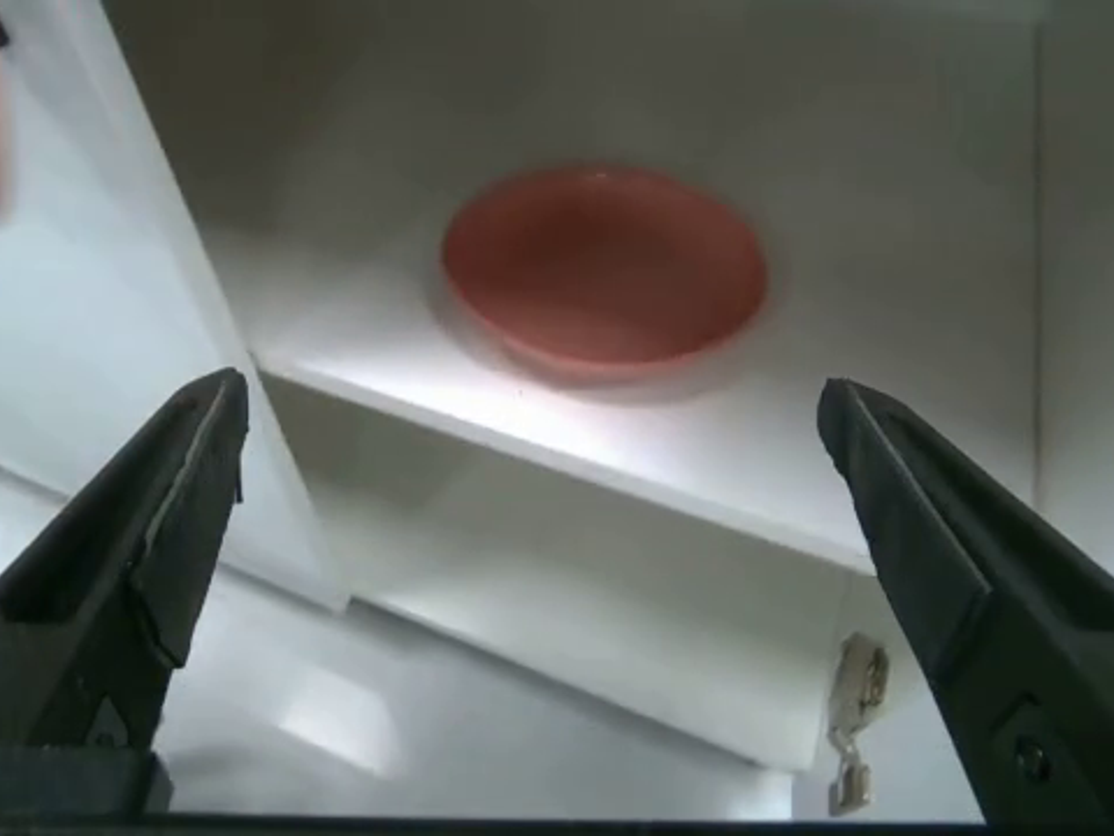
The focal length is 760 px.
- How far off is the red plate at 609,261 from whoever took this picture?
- The camera is separated from the red plate at 609,261 by 16.4 in.
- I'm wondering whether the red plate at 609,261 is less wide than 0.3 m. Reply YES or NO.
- YES.
